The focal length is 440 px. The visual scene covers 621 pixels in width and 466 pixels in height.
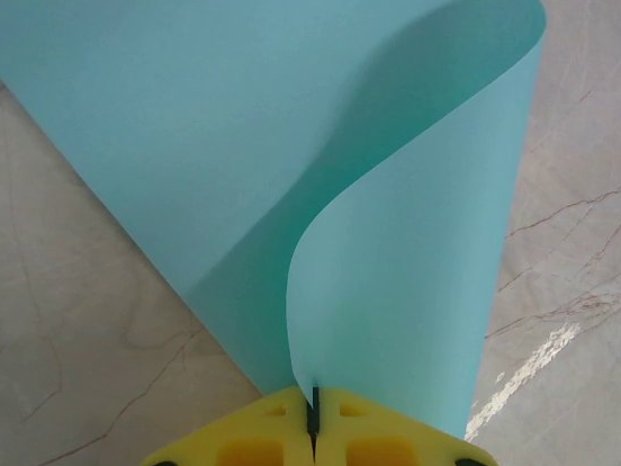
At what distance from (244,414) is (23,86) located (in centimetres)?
6.6

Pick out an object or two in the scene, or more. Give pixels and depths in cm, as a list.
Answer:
- paper (295, 143): 8.9 cm

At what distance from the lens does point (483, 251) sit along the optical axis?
4.13 inches

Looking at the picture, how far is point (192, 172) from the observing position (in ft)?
0.27

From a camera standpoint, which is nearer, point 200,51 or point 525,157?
point 200,51

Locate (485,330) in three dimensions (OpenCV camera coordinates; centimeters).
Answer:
(4.4, 2.5, 11.0)

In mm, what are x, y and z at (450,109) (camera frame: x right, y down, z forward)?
(32, -28, 102)

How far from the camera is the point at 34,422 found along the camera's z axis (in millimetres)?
77

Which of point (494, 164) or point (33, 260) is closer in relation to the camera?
point (33, 260)

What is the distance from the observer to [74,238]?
0.253 ft

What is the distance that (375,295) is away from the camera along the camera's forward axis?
0.310ft

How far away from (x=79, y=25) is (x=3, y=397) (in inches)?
2.55

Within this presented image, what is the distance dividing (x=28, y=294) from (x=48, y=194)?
0.02 m

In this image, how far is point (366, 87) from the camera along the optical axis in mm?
93

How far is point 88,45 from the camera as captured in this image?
7.5 centimetres

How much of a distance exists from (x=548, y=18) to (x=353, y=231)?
0.247 ft

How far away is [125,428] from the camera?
0.08 metres
